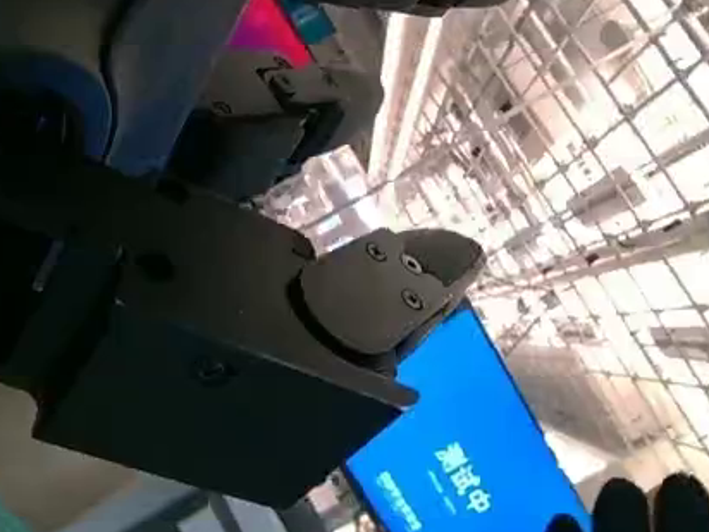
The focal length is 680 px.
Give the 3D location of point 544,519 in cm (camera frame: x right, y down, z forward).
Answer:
(32.1, 42.9, 120.7)

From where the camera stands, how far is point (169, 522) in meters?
1.002

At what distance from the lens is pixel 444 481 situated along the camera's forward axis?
1.168 metres

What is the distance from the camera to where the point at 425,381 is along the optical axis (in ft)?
3.777

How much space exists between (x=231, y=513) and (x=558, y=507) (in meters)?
0.575

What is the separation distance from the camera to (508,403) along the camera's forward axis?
1195 millimetres

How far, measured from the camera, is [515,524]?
119.4 centimetres

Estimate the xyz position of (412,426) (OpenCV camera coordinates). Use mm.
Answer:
(93, 263, 1150)

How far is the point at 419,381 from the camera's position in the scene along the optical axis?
1.147 meters

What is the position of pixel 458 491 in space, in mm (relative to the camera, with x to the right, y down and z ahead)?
(172, 375, 1174)

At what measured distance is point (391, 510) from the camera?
1.150m

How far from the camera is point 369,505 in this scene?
1.139 metres

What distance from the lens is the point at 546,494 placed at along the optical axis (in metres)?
1.211

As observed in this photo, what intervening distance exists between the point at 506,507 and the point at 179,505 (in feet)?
1.801
